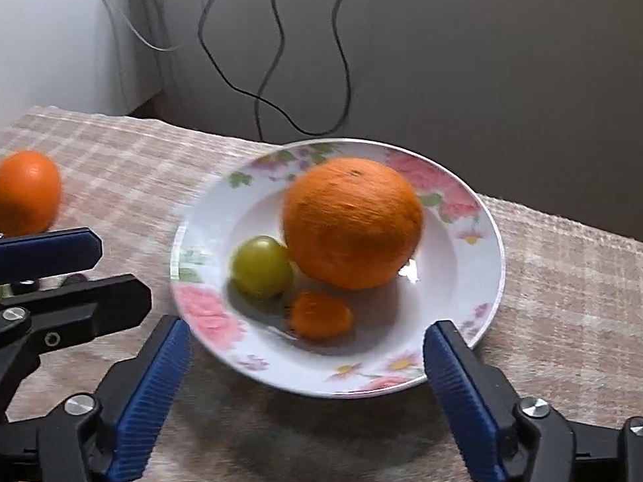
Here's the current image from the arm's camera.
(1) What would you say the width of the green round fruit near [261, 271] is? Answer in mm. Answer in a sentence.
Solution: Side to side, the width of the green round fruit near [261, 271] is about 31mm.
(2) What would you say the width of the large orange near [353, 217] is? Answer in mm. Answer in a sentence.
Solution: Side to side, the width of the large orange near [353, 217] is about 68mm.
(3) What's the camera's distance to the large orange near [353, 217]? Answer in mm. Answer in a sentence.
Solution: In camera coordinates, the large orange near [353, 217] has a depth of 182mm.
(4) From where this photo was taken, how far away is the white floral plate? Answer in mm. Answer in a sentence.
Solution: From where the picture was taken, the white floral plate is about 210mm away.
